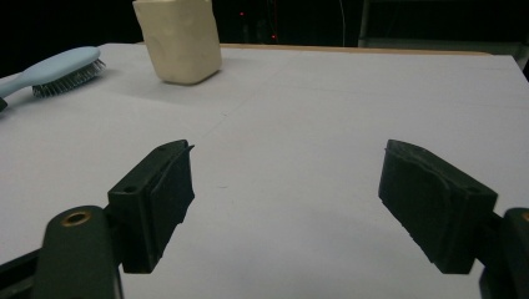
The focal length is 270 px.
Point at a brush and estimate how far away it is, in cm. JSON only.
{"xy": [54, 76], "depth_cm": 38.1}
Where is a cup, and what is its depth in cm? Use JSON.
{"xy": [177, 21], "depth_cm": 32.3}
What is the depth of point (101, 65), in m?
0.45
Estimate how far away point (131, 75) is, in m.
0.44
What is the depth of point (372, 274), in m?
0.14
